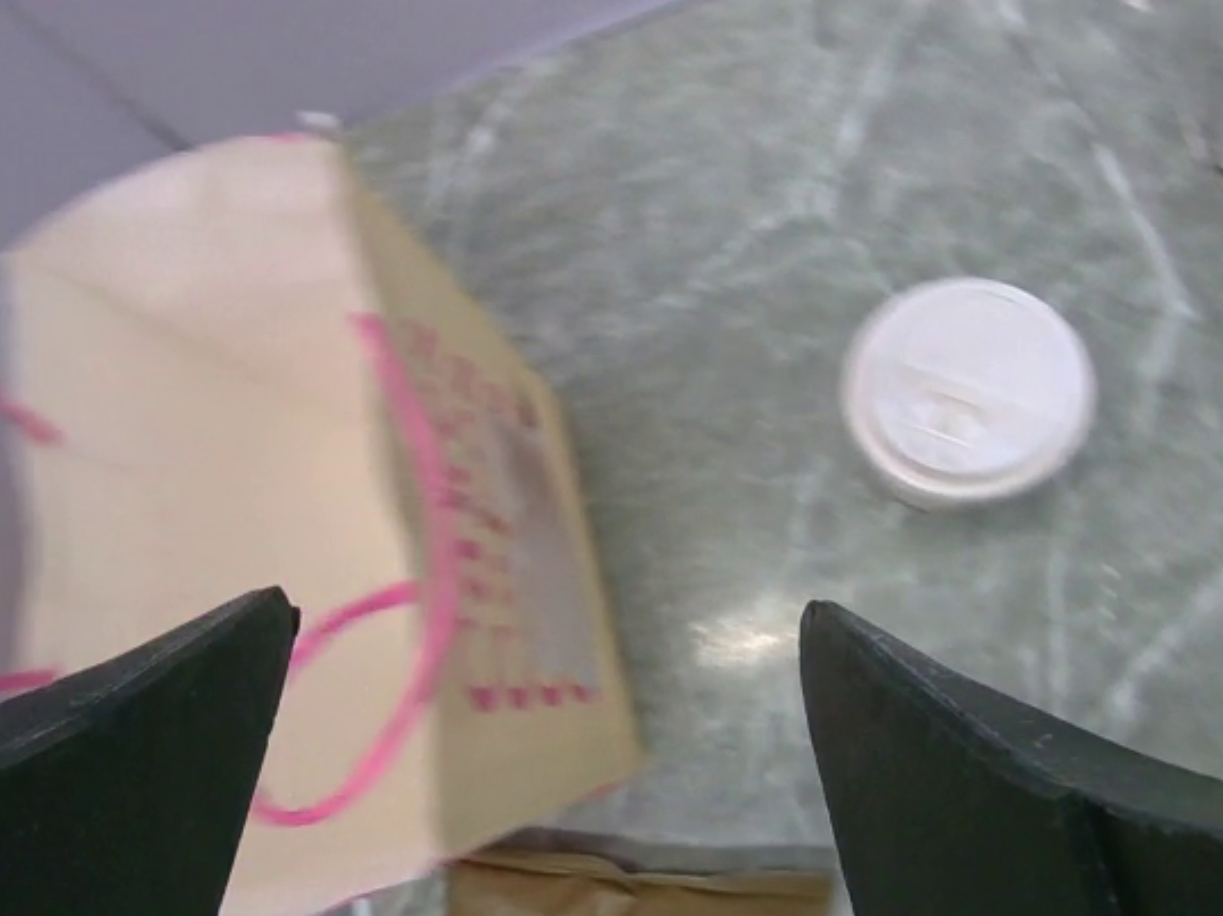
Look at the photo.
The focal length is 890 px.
Let's figure out how wide the white plastic lid at pixel column 967, row 376 is.

8.9 cm

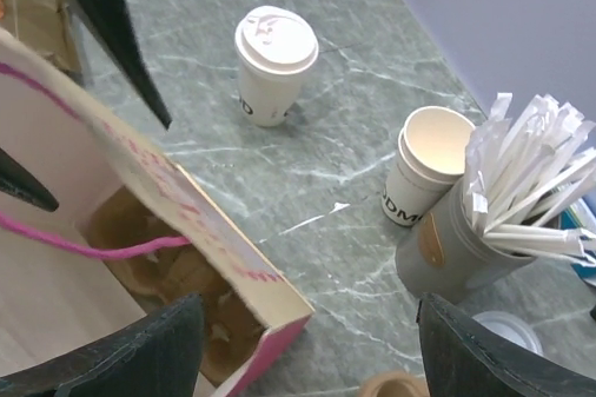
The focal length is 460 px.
Let's figure out how wide the white cup at pixel column 276, row 42 is.

8.0 cm

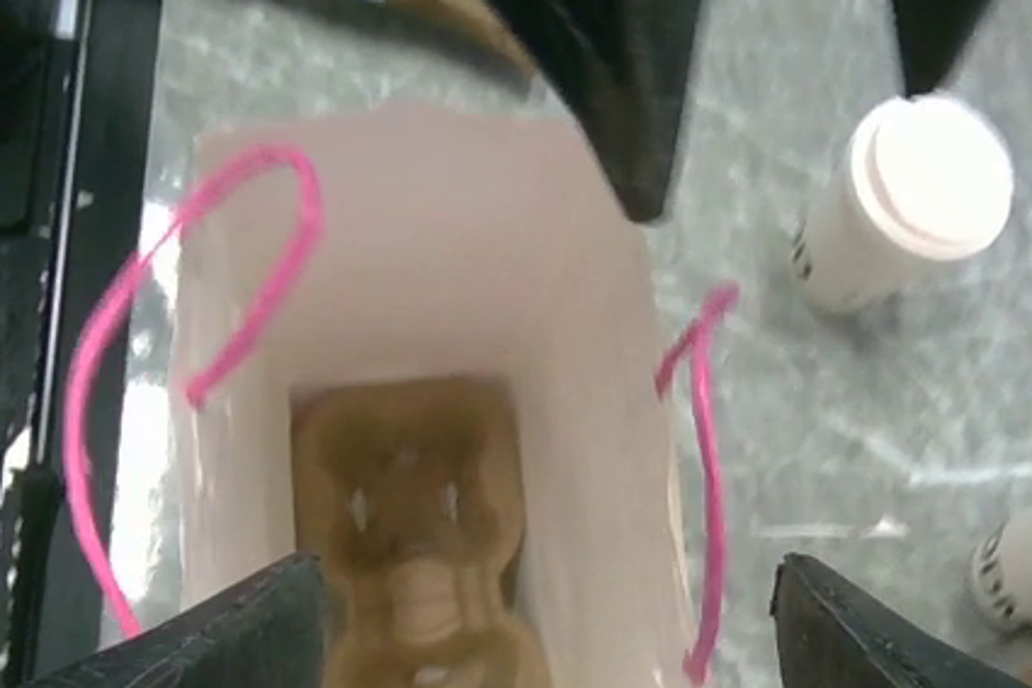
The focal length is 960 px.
Let's figure out how wide the paper cup at pixel column 919, row 198 is.

8.2 cm

